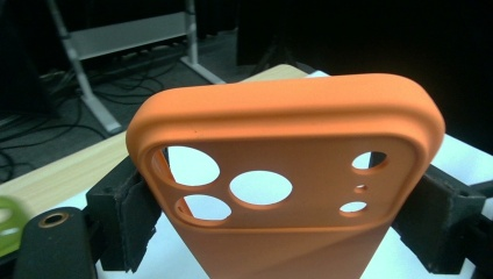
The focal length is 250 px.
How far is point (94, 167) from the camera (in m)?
0.367
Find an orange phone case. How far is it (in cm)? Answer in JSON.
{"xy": [279, 214], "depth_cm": 7.7}
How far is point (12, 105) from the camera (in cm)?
120.0
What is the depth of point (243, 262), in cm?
9.8
